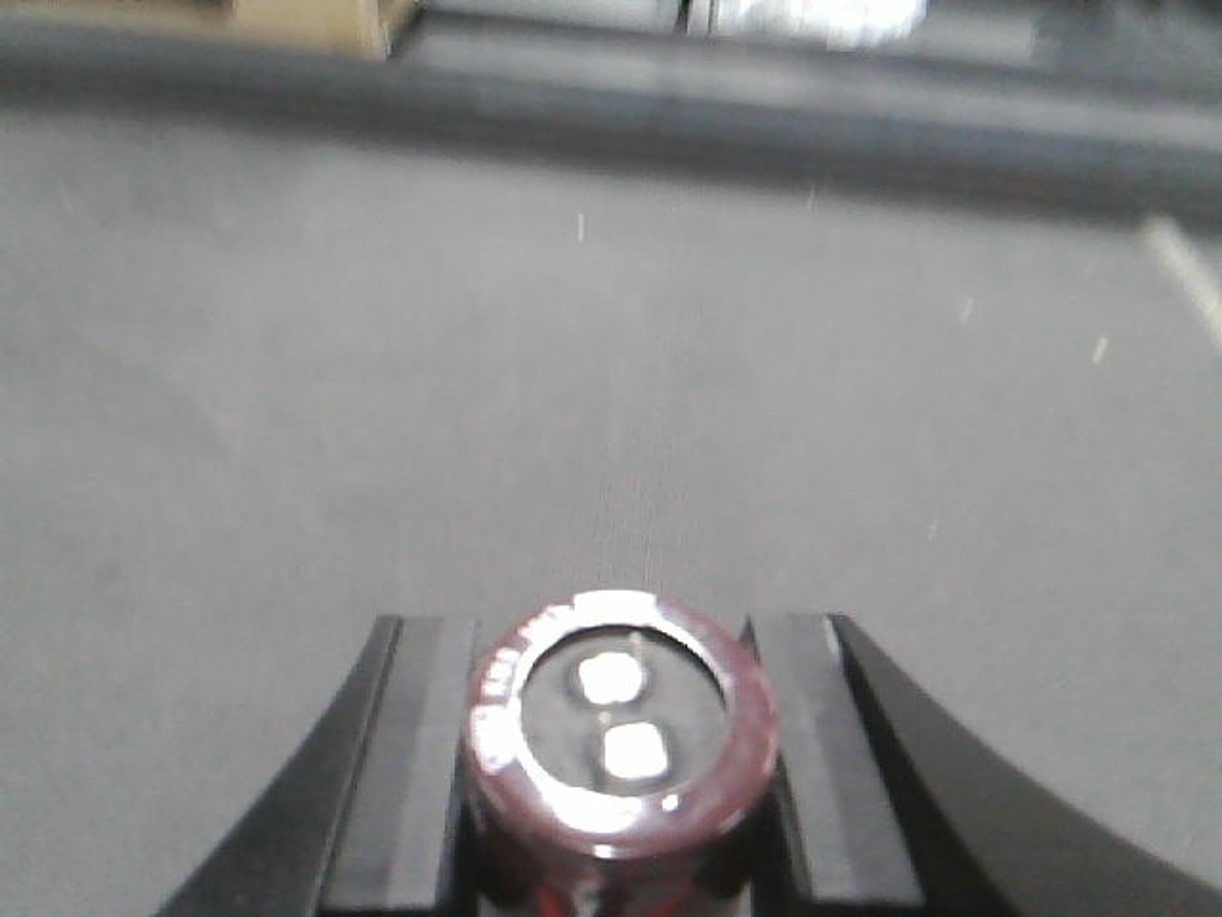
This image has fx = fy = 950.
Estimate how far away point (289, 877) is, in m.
0.071
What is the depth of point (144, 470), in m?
0.528
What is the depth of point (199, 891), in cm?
7.0
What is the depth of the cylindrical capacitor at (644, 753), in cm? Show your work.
Actual size ≈ 2.8 cm
Endpoints: (466, 753), (776, 753)
Apparent size = 776 - 466 = 310 px
Depth = focal length · actual size / apparent size = 950 · 2.8 / 310 = 8.6 cm
